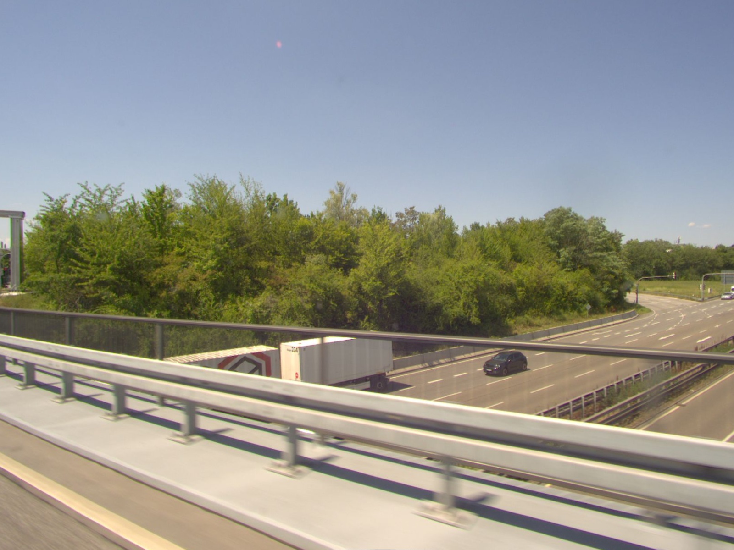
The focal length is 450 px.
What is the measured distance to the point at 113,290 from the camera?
115ft

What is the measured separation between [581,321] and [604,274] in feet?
44.4

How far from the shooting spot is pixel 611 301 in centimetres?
6723

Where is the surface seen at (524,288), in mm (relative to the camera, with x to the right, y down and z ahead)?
(19237, 1661, 54411)

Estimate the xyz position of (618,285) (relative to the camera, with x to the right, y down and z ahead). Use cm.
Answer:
(4132, 162, 7260)

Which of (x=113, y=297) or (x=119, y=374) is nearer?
(x=119, y=374)

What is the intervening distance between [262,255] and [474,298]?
71.3ft

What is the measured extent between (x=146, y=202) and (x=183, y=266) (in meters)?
6.10

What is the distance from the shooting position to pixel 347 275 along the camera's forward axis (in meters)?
44.6

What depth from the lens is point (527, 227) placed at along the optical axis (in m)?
68.6

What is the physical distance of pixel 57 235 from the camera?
33860mm

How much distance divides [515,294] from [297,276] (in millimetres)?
28545

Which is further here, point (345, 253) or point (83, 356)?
point (345, 253)

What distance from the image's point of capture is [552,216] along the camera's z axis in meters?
69.6

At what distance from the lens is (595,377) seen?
33.2 metres

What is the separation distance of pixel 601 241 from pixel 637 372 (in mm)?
39735

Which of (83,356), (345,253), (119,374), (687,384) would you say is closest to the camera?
(119,374)

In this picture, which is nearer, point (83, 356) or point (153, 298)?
point (83, 356)

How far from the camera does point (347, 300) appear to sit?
38088 millimetres

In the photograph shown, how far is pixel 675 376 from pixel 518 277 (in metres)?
27.1

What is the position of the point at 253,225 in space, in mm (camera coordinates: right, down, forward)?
(-10005, -4204, 40073)

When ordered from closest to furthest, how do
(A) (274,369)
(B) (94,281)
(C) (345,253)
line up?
1. (A) (274,369)
2. (B) (94,281)
3. (C) (345,253)

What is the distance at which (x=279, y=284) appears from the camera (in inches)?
1458
